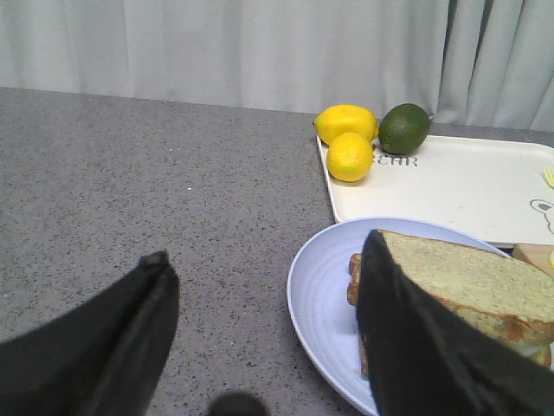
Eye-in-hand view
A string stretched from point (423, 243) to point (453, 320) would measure 11.3 in.
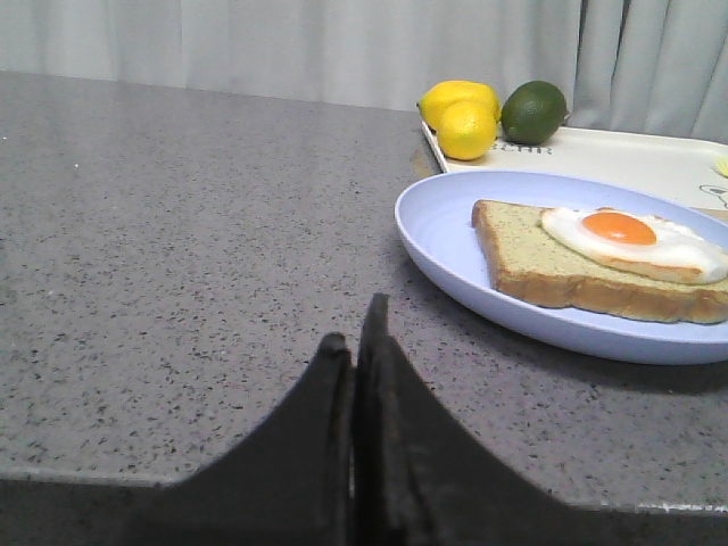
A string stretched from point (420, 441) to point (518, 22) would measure 29.3 in.
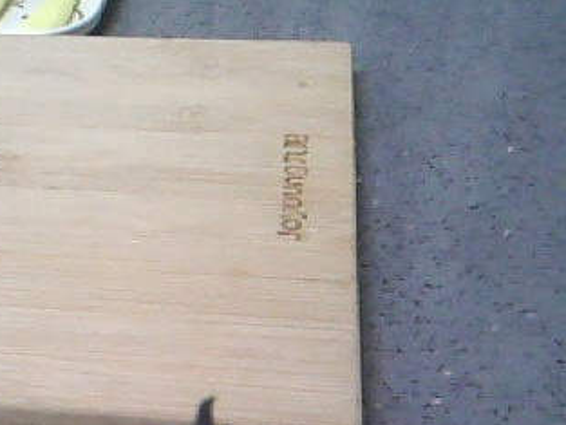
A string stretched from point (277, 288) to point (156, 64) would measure 6.5 in.
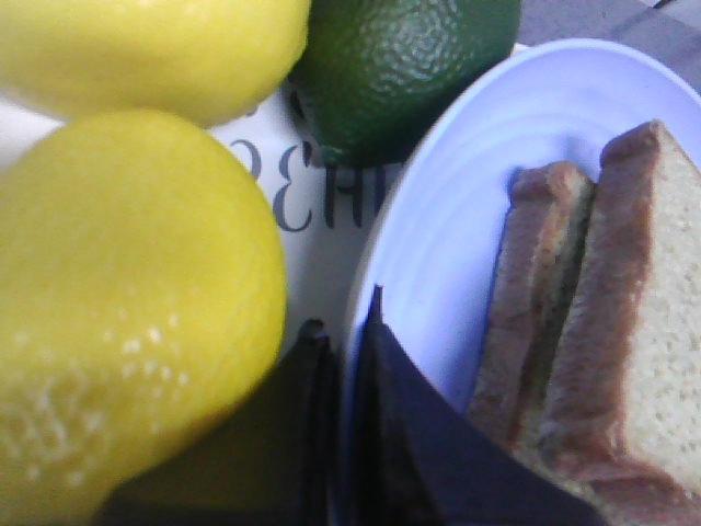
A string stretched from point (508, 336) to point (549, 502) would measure 4.4 in.
